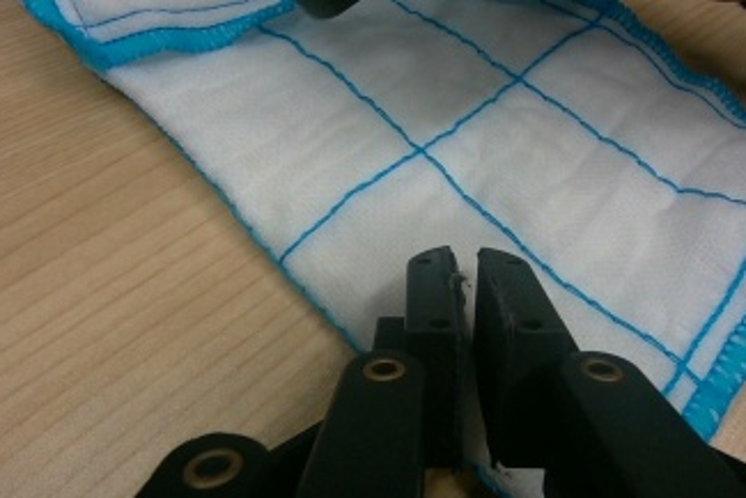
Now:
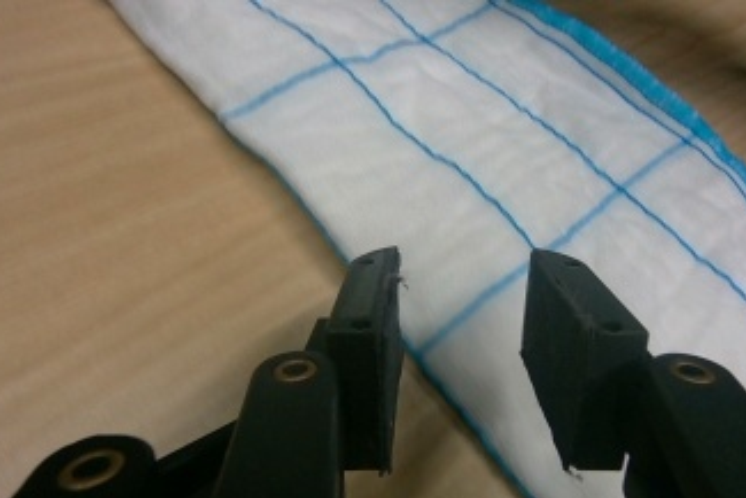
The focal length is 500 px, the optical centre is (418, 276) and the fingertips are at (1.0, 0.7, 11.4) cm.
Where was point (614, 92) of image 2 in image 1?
out of view
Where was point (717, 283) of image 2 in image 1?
[621, 161]
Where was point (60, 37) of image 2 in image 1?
out of view
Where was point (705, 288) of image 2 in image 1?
[607, 167]
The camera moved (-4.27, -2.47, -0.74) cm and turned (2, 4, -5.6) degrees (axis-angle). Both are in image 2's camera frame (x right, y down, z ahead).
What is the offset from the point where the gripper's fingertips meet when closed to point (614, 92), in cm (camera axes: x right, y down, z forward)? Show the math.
Same point in image 1: out of view, so can't triangulate
Depth by eye ≈ 18.7 cm
Right of the camera = (x - centre x) × depth / focal length = (614 - 418) × 18.7 / 500 = 7.3 cm
Down from the camera = (y - centre y) × depth / focal length = (92 - 276) × 18.7 / 500 = -6.9 cm
Offset = (right, down, depth) - fingertips = (7.3, -6.9, 18.7) - (1.0, 0.7, 11.4) = (6.3, -7.6, 7.3) cm
Between the fingers? no
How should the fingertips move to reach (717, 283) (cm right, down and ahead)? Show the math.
Same point in image 1: (621, 161)
Lens distortion: small
Without the rotation = (621, 161) rotated by (-2, -4, 5.6) degrees = (589, 200)
Parallax in x = 589 - 717 = -128 px
Pixels from centre = 589 - 418 = 171 px
Depth = (focal length × move right - pixels from centre × move ahead) / parallax = (500 × (-4.27) - 171 × (-0.74)) / (-128) = (-2135 - (-126.54)) / (-128) = -2008.46 / (-128) = 15.7 cm
Right of the camera = (x - centre x) × depth / focal length = (717 - 418) × 15.7 / 500 = 9.4 cm
Down from the camera = (y - centre y) × depth / focal length = (283 - 276) × 15.7 / 500 = 0.2 cm
Offset = (right, down, depth) - fingertips = (9.4, 0.2, 15.7) - (1.0, 0.7, 11.4) = (8.4, -0.5, 4.3) cm
Between the fingers? no
